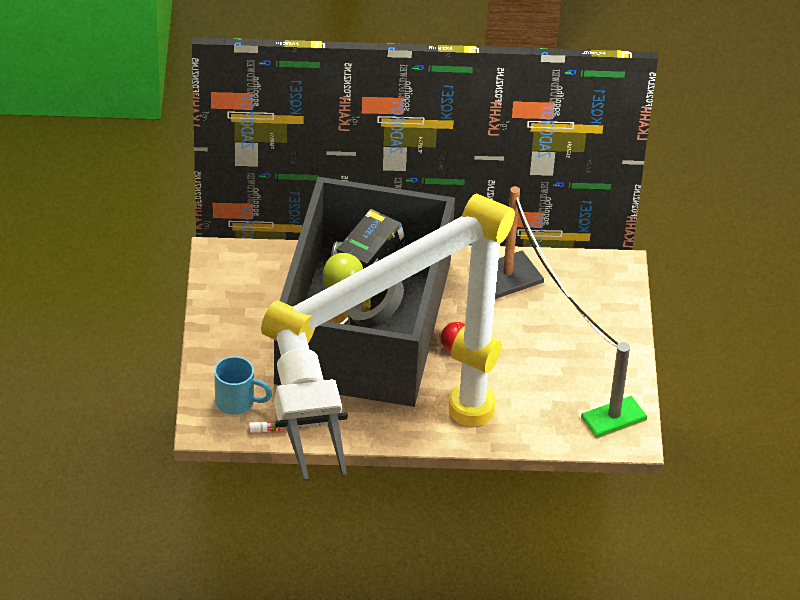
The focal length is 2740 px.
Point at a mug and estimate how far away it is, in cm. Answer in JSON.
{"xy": [237, 386], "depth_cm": 485.2}
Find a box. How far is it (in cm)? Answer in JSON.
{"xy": [374, 238], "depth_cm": 503.5}
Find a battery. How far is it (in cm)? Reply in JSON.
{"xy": [263, 427], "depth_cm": 486.4}
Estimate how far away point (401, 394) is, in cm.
491.6
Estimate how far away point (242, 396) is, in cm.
487.6
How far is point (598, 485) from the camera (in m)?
5.813
